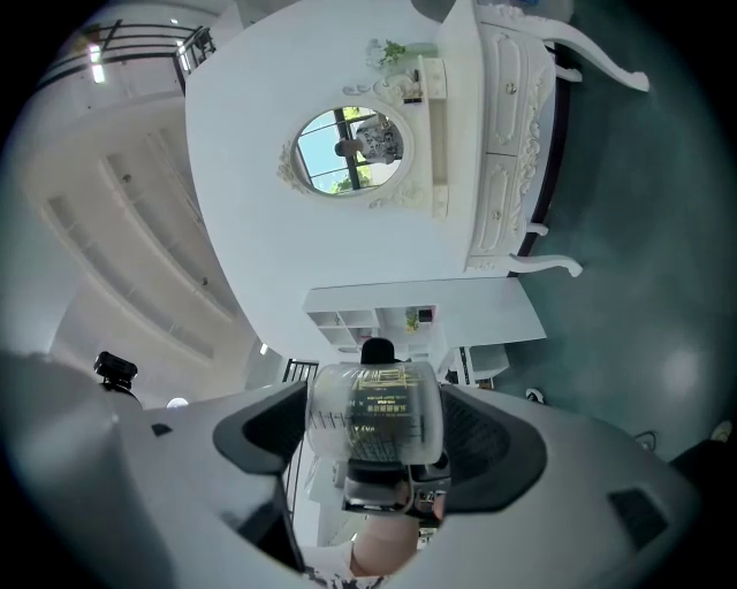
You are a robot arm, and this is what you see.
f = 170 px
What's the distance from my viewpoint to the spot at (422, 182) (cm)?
Looking through the camera, the spot at (422, 182) is about 80.1 cm away.
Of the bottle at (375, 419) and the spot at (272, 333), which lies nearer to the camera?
Comparing how far the bottle at (375, 419) and the spot at (272, 333) are from the camera, the nearer is the bottle at (375, 419).
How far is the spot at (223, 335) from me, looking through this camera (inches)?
Looking through the camera, the spot at (223, 335) is about 148.3 in away.
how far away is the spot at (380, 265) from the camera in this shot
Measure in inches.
The spot at (380, 265) is at a depth of 52.0 in.
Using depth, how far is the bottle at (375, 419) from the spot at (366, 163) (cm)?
The bottle at (375, 419) and the spot at (366, 163) sit about 105.1 cm from each other.
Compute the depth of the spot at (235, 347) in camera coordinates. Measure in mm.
Looking through the camera, the spot at (235, 347) is about 3949 mm away.
